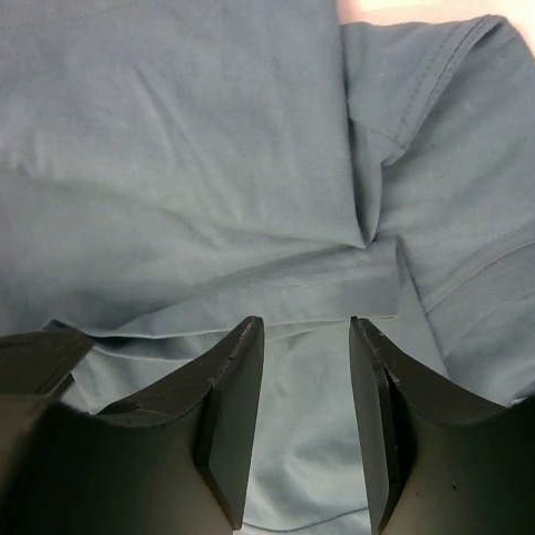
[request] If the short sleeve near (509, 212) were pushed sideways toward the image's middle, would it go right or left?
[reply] left
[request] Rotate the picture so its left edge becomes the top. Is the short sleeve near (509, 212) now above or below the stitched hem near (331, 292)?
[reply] below
